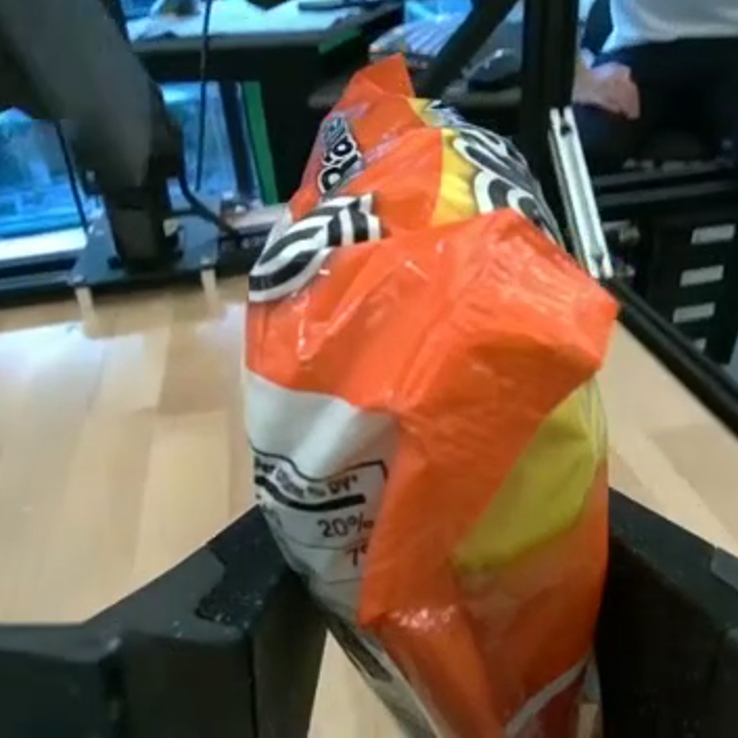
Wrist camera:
Q1. Compute the distance between the fingertips and the orange Maruchan chicken packet at [429, 331].
Options: 3 inches | 4 inches | 2 inches
A1. 2 inches

